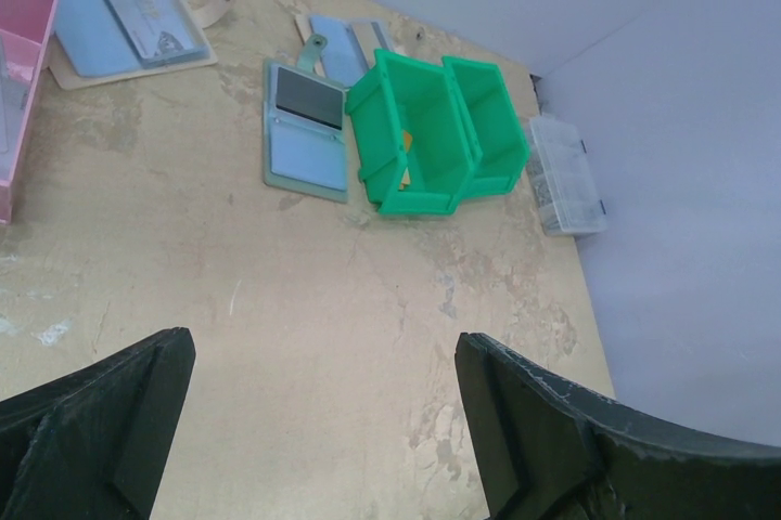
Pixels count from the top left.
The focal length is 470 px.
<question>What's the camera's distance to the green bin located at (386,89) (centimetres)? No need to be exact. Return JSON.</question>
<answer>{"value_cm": 52}</answer>
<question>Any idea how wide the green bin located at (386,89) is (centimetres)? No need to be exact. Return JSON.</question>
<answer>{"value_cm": 14}</answer>
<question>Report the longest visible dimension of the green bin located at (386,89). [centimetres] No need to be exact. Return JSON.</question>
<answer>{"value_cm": 19}</answer>
